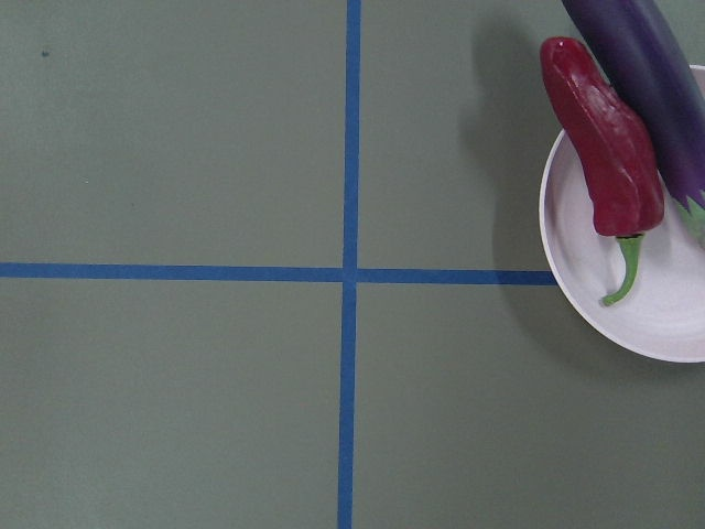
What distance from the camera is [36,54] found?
1.187ft

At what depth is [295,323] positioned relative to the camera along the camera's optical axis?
0.358 m

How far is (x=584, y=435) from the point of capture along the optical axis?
360 millimetres

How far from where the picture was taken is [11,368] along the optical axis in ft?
1.158

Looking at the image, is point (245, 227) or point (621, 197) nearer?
point (621, 197)

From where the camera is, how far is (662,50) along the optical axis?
306 mm

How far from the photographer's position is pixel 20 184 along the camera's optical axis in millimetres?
358

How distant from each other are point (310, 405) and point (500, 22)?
1.003 ft

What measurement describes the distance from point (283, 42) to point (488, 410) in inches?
11.76

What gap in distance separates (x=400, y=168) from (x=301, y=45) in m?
0.113

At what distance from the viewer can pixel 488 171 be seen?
0.365 meters

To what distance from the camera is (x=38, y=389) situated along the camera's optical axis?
35.3cm

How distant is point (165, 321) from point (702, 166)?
36.5 cm

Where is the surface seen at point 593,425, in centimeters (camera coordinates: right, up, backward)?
(17.0, -11.2, -36.0)

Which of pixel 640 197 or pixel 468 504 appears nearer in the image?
pixel 640 197

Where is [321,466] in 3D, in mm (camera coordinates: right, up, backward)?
(-22, -139, -355)

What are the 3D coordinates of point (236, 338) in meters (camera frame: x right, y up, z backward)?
(-0.081, -0.050, -0.357)

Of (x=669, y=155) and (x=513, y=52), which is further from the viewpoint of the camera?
(x=513, y=52)

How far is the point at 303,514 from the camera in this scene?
0.354 meters

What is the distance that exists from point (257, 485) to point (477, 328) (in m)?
0.188
